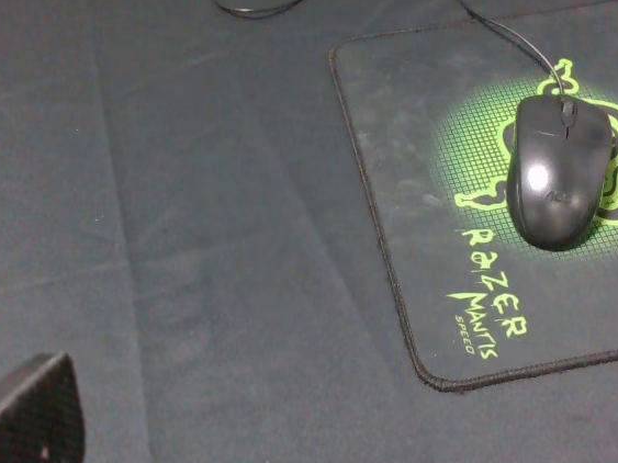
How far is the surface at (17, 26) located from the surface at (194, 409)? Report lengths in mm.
342

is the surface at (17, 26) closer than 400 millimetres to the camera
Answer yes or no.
No

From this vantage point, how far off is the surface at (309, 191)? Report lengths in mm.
425

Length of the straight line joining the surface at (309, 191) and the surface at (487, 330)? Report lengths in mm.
140

